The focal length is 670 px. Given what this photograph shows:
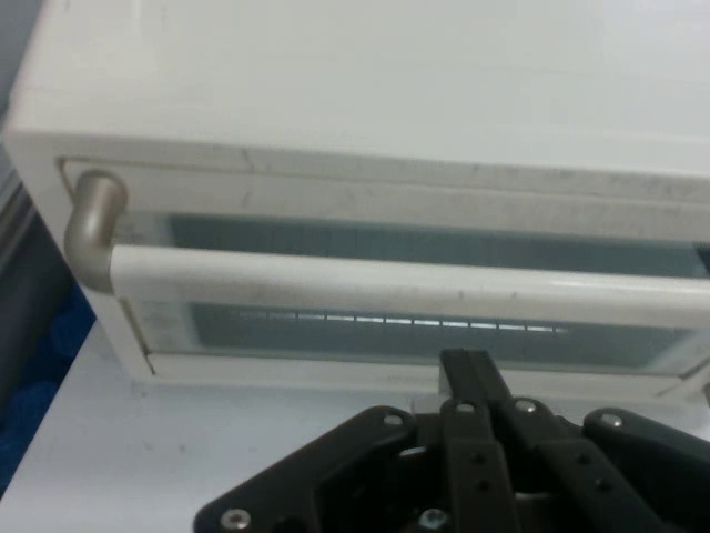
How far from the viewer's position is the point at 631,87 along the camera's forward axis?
0.309 m

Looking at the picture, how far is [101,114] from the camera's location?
0.897 feet

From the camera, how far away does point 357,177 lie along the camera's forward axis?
288 mm

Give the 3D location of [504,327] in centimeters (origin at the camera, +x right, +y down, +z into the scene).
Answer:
(11.1, 4.6, 50.2)

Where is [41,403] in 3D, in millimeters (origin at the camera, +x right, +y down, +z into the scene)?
(-344, 151, 742)

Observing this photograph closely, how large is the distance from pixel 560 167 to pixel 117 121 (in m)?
0.184

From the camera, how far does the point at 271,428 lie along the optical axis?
547 millimetres

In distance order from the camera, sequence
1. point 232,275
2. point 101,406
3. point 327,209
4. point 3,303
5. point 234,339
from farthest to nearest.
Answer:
1. point 3,303
2. point 101,406
3. point 234,339
4. point 327,209
5. point 232,275

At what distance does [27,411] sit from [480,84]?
0.650 metres

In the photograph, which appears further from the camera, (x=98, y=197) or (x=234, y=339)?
(x=234, y=339)

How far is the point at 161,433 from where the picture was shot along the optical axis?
536 millimetres

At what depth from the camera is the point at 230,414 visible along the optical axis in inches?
21.61

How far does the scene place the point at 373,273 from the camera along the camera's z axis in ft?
0.894

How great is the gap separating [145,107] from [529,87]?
0.547 ft

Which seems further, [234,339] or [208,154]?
[234,339]

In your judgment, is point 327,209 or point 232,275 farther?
point 327,209

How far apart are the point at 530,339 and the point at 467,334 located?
4.7 centimetres

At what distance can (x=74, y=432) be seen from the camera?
53.0 cm

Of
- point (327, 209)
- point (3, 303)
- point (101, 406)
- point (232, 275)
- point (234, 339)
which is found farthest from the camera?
point (3, 303)

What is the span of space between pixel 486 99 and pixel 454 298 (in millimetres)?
91

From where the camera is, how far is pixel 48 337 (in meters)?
0.799

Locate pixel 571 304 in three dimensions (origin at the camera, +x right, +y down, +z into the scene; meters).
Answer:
(0.091, 0.016, 0.283)

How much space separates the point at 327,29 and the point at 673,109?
0.160 m
